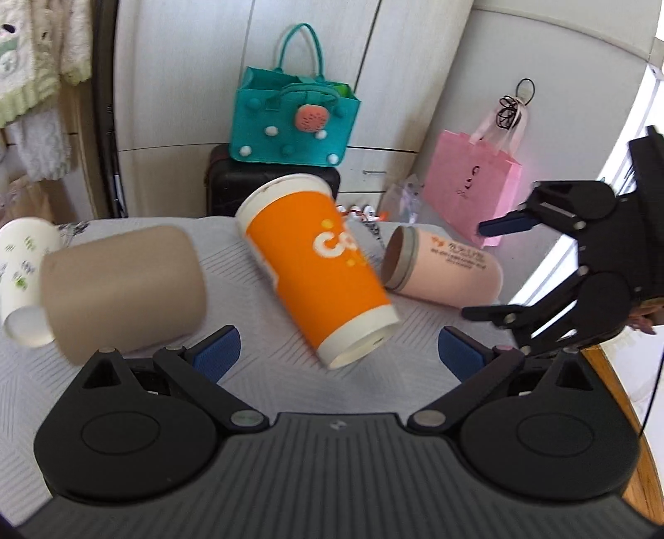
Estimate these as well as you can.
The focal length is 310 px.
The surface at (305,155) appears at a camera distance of 0.73 m.
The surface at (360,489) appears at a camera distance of 0.04 m.
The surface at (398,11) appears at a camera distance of 0.66 m.
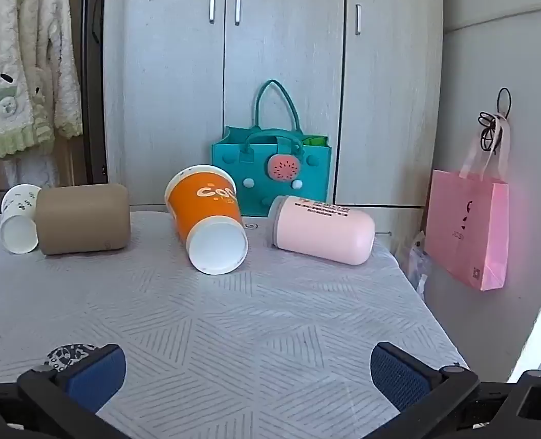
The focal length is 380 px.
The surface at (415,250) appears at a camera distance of 1.19 m.
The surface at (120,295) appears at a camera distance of 0.32 m.
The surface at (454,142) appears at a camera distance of 1.09 m.
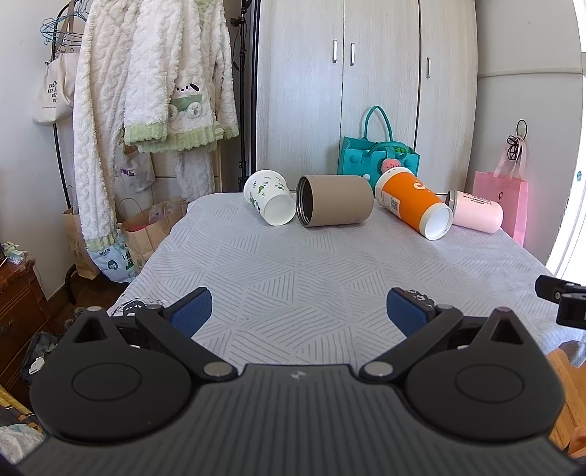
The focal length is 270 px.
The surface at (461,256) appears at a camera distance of 0.34 m.
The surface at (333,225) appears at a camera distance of 0.41 m.
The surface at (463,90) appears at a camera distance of 0.99 m.
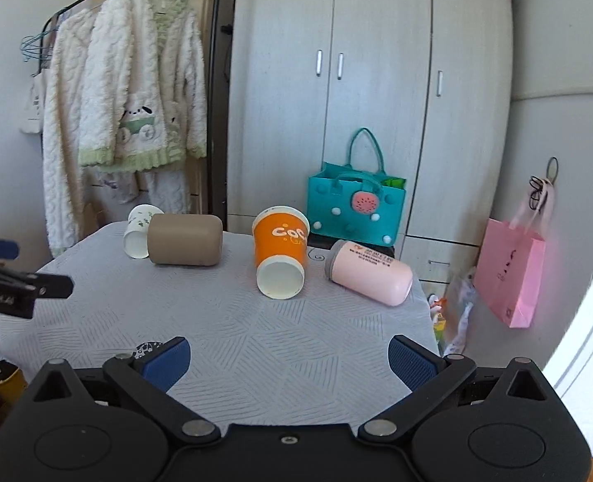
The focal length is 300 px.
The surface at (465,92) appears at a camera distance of 0.90 m.
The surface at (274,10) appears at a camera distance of 0.86 m.
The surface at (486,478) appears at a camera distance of 0.03 m.
